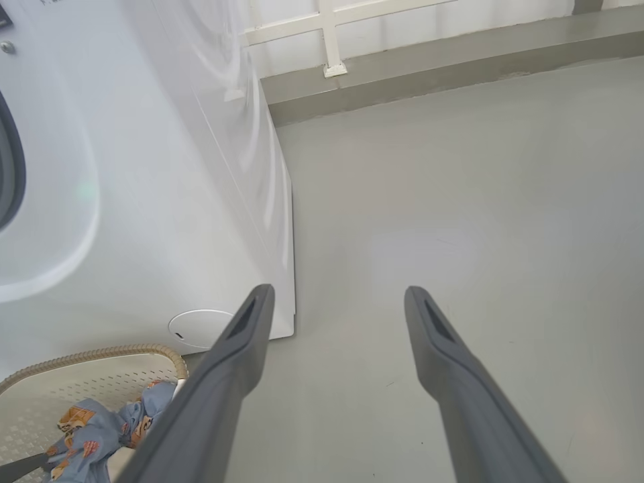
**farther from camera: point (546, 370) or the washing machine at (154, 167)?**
Point (546, 370), I'd say.

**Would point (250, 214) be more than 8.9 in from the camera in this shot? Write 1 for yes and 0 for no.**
1

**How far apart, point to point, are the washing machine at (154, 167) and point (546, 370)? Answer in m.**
roughly 0.478 m

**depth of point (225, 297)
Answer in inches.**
The depth is 15.5 in.

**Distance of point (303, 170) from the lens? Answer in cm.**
Roughly 79.6 cm from the viewpoint.

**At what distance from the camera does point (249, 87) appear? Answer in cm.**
I'd say 48.5 cm.

